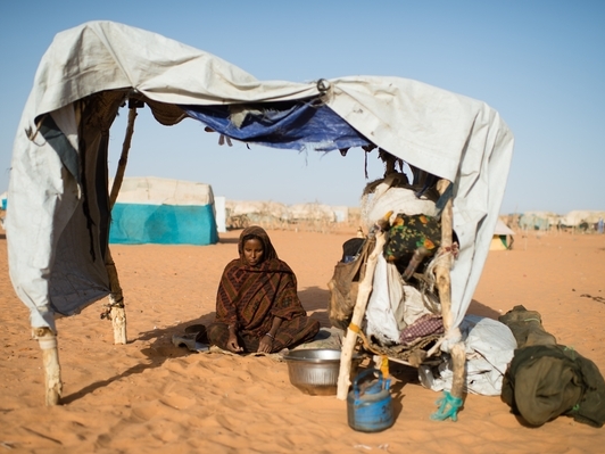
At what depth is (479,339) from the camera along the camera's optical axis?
184 inches

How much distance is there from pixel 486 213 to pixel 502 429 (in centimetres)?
157

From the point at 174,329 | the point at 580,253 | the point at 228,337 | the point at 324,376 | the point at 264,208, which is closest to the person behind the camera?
the point at 324,376

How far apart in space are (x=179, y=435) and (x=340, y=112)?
2.56 metres

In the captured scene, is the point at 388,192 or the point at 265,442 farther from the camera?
the point at 388,192

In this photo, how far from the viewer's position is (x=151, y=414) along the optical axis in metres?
4.05

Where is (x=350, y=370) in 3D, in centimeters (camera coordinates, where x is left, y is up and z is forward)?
(-41, -121, 461)

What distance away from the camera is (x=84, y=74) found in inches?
156

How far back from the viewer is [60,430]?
11.9 ft

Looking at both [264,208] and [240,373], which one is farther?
[264,208]

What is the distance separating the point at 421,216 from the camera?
4435 mm

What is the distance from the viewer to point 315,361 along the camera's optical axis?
4.45 metres

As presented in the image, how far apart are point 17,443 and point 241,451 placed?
1404mm

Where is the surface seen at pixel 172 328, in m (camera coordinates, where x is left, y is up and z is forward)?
(1.68, -1.31, 7.05)

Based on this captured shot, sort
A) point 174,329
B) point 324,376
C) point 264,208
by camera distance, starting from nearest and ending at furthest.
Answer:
point 324,376 < point 174,329 < point 264,208

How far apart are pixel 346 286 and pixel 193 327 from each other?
2362 millimetres

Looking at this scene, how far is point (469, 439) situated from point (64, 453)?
8.67 ft

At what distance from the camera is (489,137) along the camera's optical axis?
4.22 m

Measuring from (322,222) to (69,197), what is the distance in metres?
34.7

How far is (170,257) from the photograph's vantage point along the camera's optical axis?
15548 millimetres

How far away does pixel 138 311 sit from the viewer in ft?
26.6

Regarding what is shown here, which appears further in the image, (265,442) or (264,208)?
(264,208)

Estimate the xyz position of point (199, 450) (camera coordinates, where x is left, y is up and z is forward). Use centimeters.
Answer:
(66, -142, 349)
